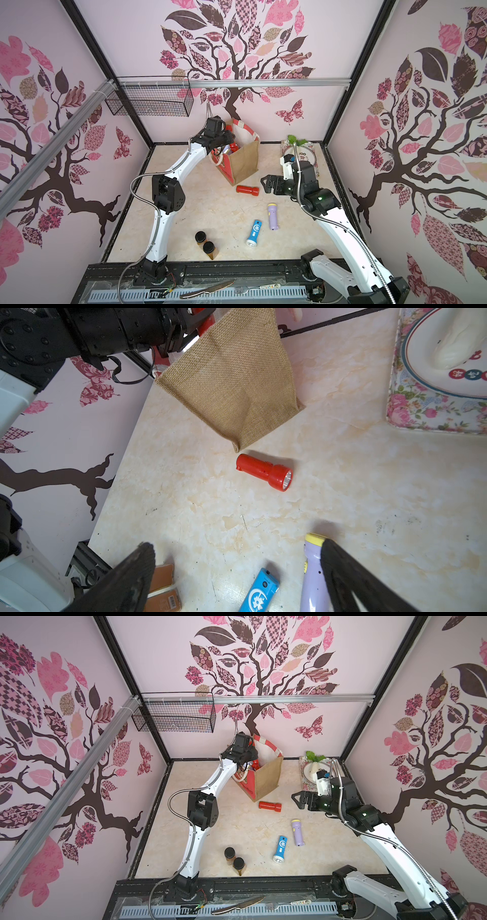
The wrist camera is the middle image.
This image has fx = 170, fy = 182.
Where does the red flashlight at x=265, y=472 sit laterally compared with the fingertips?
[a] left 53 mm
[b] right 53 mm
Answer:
[b]
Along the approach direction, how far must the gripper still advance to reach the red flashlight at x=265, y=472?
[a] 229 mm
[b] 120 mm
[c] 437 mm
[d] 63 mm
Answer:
[a]
